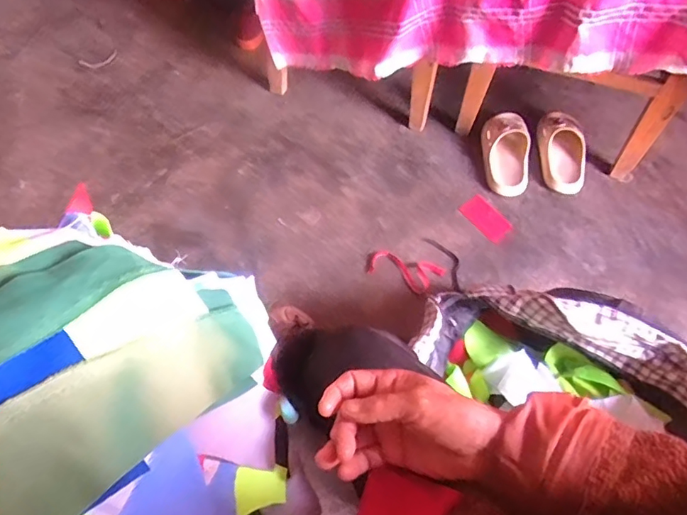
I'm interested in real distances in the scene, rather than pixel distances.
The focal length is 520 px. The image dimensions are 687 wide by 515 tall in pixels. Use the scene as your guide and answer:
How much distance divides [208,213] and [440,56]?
53.3 cm

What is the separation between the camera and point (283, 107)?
1.206 metres

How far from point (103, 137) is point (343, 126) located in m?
0.535

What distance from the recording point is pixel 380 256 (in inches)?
39.41

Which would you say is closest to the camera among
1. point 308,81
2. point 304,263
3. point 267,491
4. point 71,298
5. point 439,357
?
point 71,298

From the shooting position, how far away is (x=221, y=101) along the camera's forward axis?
3.990 feet

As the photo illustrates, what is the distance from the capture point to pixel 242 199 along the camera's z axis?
107.4 cm

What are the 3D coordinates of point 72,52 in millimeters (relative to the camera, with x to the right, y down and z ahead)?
(-676, -510, 1296)

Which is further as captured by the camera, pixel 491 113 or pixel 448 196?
pixel 491 113

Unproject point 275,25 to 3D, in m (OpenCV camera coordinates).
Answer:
(-0.139, -0.474, 1.064)

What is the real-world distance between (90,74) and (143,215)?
0.464 m

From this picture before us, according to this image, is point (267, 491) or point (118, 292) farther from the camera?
point (267, 491)

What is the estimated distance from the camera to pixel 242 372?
1.249 feet

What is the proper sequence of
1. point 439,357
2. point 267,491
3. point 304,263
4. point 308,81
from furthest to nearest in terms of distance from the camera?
point 308,81 > point 304,263 > point 439,357 > point 267,491

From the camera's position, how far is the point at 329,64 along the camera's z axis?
1.061 m

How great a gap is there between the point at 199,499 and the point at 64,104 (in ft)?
3.811

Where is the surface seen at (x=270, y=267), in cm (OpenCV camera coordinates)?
(-13.9, 2.0, 99.1)

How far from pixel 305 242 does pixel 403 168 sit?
27.8cm

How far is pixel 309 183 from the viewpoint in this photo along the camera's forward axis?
1.096m

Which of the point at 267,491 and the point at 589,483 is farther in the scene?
the point at 267,491

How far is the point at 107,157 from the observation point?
1.122 meters

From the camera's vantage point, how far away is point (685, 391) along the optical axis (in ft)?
2.366

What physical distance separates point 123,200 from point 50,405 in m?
0.858
